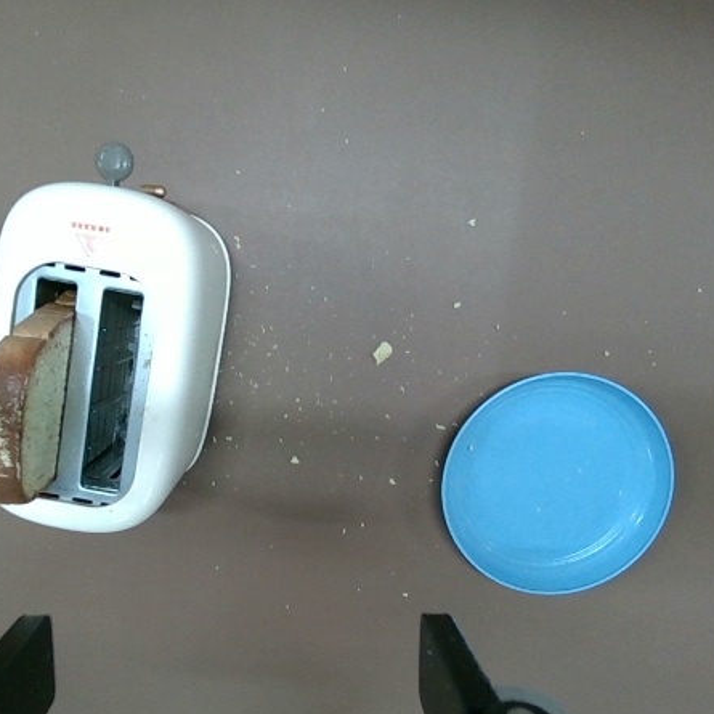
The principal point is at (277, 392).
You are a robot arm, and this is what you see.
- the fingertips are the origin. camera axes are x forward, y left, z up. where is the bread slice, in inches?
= (6.2, 4.6, 3.2)
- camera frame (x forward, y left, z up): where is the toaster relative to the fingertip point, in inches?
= (8.2, 2.9, 5.4)
